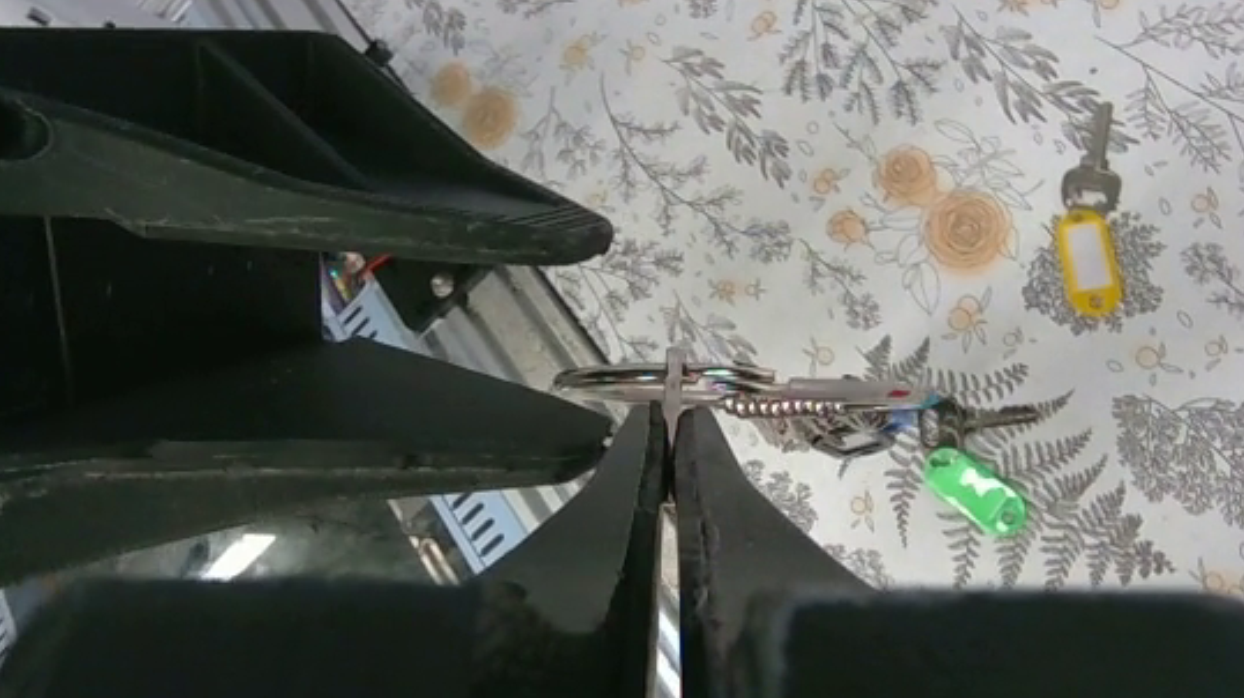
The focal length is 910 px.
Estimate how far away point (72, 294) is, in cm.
14.7
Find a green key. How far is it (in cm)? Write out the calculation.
Position in the image: (965, 481)
Endpoints: (930, 455), (1023, 528)
Span in the image = sqrt((1023 - 930)**2 + (528 - 455)**2) = 118 px
Real span ~ 5.0 cm
Distance from the camera = focal length * real span / span in the image = 910 * 5.0 / 118 = 38.6 cm
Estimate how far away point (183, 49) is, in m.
0.149
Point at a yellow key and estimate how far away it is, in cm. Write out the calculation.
Position in the image: (1083, 239)
Endpoints: (1080, 208), (1098, 315)
Span in the image = sqrt((1098 - 1080)**2 + (315 - 208)**2) = 109 px
Real span ~ 5.0 cm
Distance from the camera = focal length * real span / span in the image = 910 * 5.0 / 109 = 41.7 cm
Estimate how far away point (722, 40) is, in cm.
49.9
